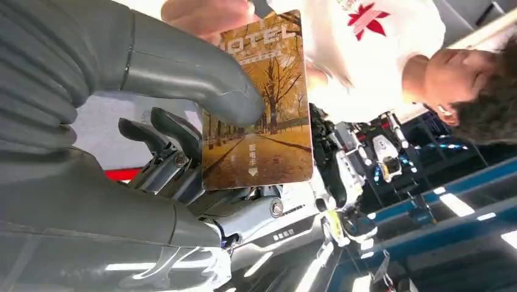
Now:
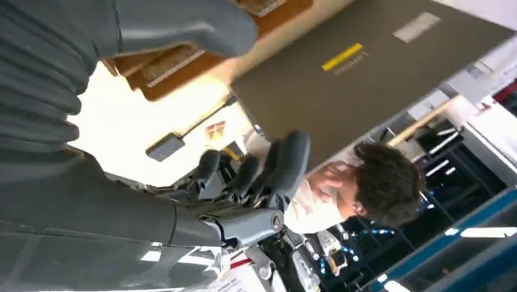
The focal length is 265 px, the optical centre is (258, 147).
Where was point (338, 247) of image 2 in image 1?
[395, 155]
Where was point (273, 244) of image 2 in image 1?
[317, 142]
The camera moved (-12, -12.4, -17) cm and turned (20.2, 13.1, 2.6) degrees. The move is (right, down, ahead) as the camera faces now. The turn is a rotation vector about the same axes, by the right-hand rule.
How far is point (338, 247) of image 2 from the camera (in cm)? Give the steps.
Same point in image 1: (395, 155)
Lens distortion: small
Corrected for the turn = (395, 155) rotated by (-20.2, -13.1, -2.6) degrees = (334, 244)
Disparity in x = 334 - 338 = -4 px, too small to triangulate
Depth ~ 407.4 cm
